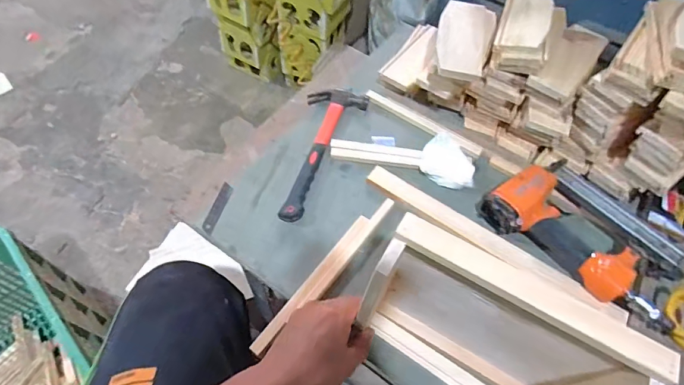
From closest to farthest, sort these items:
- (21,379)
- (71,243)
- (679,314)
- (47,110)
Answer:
(679,314) → (21,379) → (71,243) → (47,110)

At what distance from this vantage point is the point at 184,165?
121.3 cm

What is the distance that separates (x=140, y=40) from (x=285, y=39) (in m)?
0.645

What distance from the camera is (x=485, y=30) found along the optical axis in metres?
0.635

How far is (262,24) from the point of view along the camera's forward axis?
1222 millimetres

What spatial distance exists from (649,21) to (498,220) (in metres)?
0.353

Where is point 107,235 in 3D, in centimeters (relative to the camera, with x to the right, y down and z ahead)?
(-62.7, 11.5, 107.0)

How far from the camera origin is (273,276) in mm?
537

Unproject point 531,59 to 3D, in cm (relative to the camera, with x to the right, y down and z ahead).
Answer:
(26.9, -18.8, 56.9)

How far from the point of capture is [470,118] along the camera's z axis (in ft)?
2.250

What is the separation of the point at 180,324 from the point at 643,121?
65.7cm

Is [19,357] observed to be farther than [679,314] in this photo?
Yes

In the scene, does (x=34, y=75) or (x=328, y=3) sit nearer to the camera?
(x=328, y=3)

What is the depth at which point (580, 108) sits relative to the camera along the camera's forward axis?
0.590m

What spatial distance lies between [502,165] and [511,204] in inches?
4.27

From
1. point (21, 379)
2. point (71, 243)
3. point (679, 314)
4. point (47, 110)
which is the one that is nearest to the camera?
point (679, 314)

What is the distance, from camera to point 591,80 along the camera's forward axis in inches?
22.22

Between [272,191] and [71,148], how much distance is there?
0.958m

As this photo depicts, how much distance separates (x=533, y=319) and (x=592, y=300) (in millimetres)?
222

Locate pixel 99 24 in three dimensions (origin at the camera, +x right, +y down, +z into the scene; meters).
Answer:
(-0.904, -0.627, 1.495)

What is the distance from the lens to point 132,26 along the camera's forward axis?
1.515m

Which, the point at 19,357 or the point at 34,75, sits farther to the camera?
the point at 34,75

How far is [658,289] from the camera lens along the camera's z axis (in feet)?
1.775
